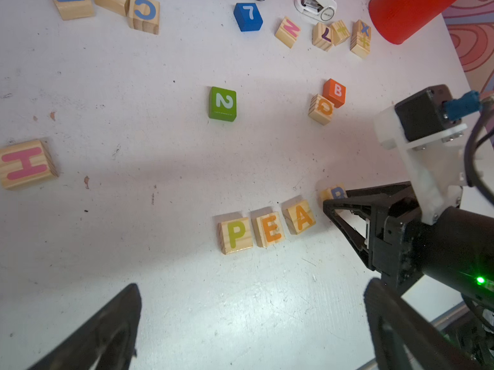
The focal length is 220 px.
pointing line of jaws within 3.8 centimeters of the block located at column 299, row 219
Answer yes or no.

no

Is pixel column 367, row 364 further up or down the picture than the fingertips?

In the picture, pixel column 367, row 364 appears further down.

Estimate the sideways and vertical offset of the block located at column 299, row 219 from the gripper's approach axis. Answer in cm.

The gripper should go 6.3 centimeters right and 6.5 centimeters down.

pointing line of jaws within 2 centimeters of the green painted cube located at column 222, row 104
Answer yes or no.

no

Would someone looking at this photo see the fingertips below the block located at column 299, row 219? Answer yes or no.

Yes.

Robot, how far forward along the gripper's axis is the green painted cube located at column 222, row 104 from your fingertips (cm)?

Looks like 18.6 centimeters.

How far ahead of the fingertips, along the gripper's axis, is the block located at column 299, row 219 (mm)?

Approx. 136 millimeters.

